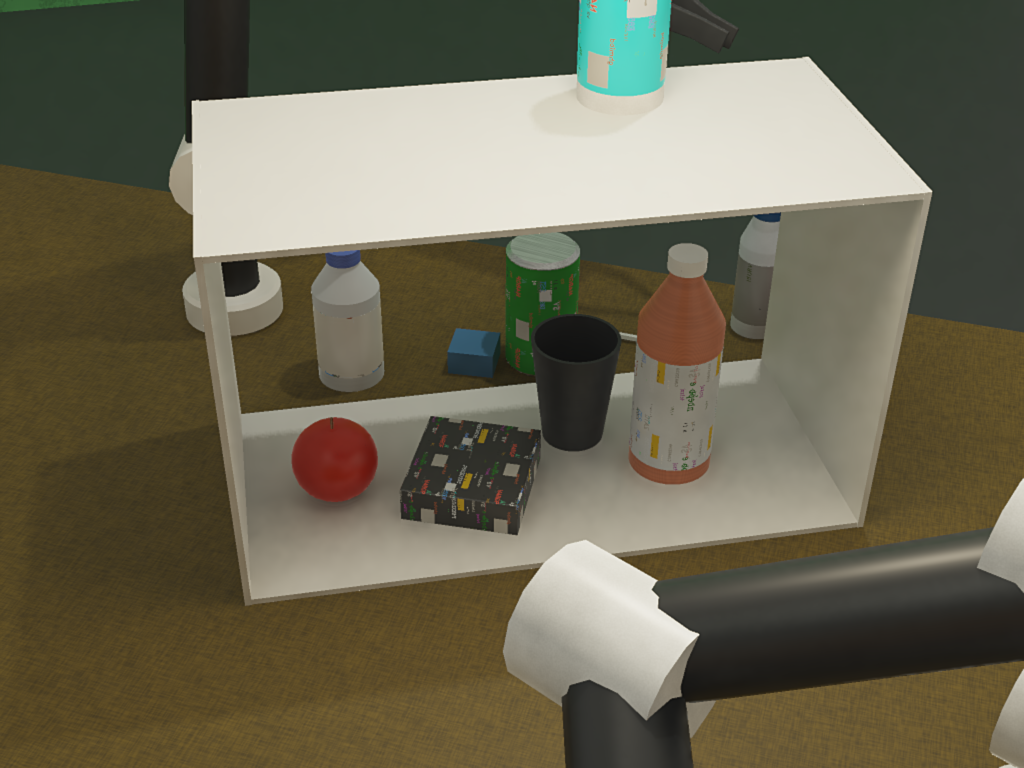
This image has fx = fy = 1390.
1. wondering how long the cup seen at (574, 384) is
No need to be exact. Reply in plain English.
around 0.1m
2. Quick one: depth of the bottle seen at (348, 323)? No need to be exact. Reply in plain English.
Close to 1.2m.
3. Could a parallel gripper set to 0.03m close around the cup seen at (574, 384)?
no
